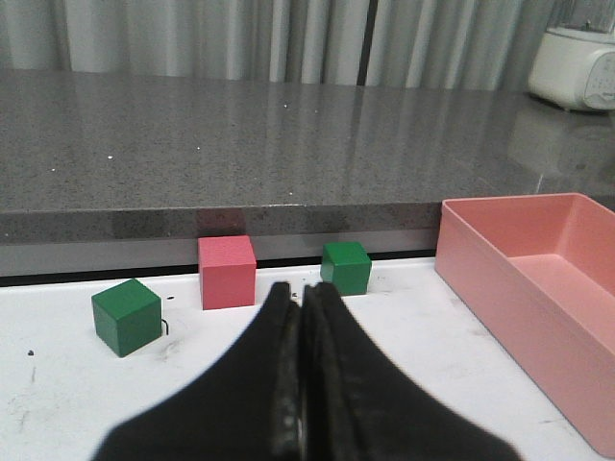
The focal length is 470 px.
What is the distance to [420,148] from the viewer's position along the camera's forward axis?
82.3 centimetres

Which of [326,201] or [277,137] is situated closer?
[326,201]

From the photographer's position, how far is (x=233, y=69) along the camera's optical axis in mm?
1071

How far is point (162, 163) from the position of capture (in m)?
0.647

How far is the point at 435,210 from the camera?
637 mm

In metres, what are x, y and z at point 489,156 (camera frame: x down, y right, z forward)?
(-0.093, 0.319, 0.833)

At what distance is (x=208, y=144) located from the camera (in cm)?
72.8

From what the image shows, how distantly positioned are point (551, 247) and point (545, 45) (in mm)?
750

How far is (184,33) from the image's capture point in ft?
3.329

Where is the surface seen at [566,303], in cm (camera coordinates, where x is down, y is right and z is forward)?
(12.4, 33.7, 62.1)

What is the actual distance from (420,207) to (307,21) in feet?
2.078

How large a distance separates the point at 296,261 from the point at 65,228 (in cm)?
27.7

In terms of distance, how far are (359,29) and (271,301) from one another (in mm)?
1091

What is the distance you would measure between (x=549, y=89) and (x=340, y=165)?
79.7 cm

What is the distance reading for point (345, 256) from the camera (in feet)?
1.888

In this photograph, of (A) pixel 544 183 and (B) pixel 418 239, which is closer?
(B) pixel 418 239

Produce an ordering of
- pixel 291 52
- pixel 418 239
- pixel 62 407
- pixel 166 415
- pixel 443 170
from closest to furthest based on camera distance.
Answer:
pixel 166 415, pixel 62 407, pixel 418 239, pixel 443 170, pixel 291 52

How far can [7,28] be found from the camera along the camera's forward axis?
93.8 centimetres

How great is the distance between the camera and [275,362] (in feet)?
0.261

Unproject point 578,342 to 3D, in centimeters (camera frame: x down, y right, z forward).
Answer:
(11.8, 24.1, 42.2)

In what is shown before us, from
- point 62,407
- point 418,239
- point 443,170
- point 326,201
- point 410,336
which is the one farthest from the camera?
point 443,170

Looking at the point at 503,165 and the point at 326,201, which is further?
the point at 503,165

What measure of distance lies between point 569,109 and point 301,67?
0.669 meters
